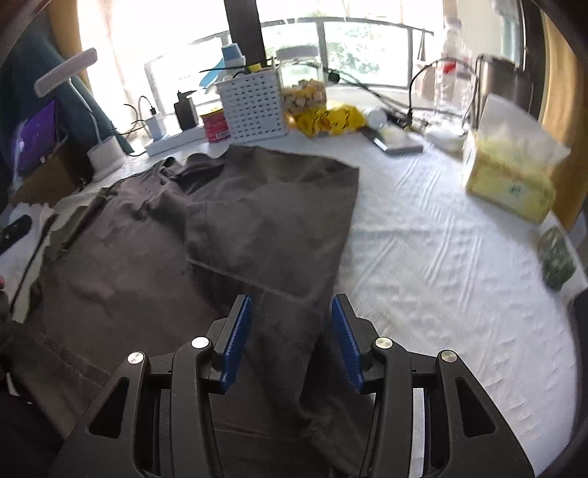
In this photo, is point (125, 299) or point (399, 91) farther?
point (399, 91)

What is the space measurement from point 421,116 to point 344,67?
5.505 feet

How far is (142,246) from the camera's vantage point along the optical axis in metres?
0.213

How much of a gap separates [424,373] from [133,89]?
2.337 metres

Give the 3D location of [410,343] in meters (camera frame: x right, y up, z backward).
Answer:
(0.075, -0.065, -0.118)

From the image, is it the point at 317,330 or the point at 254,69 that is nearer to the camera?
the point at 317,330

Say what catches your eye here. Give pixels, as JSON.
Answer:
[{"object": "yellow tissue box", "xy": [511, 184]}]

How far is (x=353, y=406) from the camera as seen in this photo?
0.100m

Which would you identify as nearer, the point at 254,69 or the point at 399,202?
the point at 399,202

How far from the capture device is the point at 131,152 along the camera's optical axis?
18.26 inches

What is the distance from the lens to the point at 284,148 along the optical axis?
0.311 m

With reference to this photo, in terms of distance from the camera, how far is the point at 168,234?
21.8 cm

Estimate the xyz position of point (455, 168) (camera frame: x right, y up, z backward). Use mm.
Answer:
(209, 92, -224)

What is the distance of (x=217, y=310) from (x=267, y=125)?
292mm

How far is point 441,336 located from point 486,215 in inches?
5.77

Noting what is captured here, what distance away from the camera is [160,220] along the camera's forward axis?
23.4cm

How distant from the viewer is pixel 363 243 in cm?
17.5

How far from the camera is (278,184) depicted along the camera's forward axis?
22.0 centimetres
